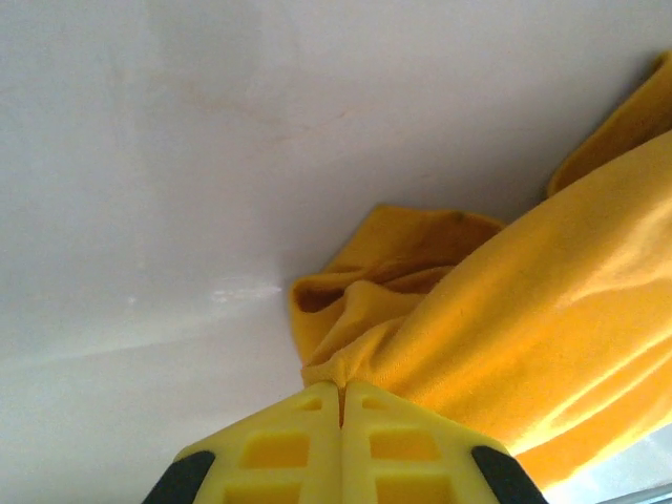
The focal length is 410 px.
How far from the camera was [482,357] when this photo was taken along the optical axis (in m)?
0.125

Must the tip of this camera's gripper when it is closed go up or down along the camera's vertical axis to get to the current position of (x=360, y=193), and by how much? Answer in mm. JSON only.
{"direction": "up", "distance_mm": 57}

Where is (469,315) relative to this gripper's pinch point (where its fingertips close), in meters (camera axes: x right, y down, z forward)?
(0.039, -0.015, 0.033)

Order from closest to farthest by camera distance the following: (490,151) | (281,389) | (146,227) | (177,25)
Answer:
(177,25) → (146,227) → (490,151) → (281,389)

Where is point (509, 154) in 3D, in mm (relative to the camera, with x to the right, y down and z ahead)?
(71, -40, 169)

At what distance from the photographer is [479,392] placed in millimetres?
127

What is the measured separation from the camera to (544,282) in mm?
133

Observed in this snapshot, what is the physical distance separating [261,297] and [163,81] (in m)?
0.086

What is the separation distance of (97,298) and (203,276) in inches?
1.51

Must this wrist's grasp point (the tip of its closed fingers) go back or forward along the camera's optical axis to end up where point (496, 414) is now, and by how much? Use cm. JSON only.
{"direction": "forward", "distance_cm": 3.7}

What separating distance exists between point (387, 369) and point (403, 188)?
3.12 inches

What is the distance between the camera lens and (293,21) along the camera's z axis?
0.128 metres

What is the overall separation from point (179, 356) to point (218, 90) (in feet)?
0.347

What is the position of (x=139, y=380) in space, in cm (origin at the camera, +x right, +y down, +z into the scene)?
(-8.2, 5.4, 17.0)

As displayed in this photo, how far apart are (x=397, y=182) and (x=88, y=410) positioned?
0.516 feet

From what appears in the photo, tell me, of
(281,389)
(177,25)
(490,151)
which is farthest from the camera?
(281,389)

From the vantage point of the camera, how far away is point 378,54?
0.139m

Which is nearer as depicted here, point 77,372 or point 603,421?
point 77,372

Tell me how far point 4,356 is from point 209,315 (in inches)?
2.91

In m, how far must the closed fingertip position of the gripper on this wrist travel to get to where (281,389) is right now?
0.106

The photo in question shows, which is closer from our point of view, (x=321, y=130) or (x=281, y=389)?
(x=321, y=130)

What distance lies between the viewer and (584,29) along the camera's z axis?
0.154 m

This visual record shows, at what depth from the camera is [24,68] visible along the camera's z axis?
0.116 metres

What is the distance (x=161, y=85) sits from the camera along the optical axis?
0.414 feet

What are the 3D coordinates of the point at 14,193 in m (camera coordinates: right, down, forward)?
(-0.101, -0.018, 0.128)

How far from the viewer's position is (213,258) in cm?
15.5

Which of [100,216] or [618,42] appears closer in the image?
[100,216]
